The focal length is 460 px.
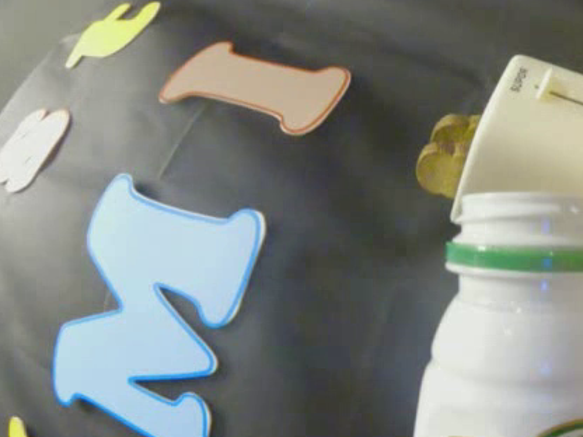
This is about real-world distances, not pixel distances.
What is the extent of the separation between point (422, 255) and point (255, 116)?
0.364 metres

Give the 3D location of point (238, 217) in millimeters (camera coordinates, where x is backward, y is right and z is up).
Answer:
(-639, -75, 3)

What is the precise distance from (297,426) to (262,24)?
30.09 inches

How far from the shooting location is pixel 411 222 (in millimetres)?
590

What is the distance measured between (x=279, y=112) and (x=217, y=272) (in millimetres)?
289

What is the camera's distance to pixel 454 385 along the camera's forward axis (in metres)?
0.079

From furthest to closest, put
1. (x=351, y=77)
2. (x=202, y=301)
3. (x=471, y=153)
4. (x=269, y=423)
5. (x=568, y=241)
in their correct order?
(x=351, y=77)
(x=202, y=301)
(x=269, y=423)
(x=471, y=153)
(x=568, y=241)

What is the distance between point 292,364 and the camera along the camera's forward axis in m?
0.559

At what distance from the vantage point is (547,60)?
0.628m

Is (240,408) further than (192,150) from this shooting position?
No

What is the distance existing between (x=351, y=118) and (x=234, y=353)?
0.406m

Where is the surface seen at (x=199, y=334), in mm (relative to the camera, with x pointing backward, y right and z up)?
(-598, -135, -163)

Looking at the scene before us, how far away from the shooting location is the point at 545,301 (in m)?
0.073

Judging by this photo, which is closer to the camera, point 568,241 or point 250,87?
point 568,241

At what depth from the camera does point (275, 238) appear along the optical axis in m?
0.620

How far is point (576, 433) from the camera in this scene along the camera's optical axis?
0.203 ft

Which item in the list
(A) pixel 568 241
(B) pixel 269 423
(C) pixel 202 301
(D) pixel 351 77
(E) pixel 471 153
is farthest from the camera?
(D) pixel 351 77

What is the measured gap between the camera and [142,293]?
2.082 feet

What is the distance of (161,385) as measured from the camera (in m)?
0.590

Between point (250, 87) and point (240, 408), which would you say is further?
point (250, 87)

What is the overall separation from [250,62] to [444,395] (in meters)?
0.789

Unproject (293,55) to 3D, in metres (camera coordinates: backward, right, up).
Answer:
(-0.764, -0.028, 0.320)

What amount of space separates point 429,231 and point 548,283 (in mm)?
526
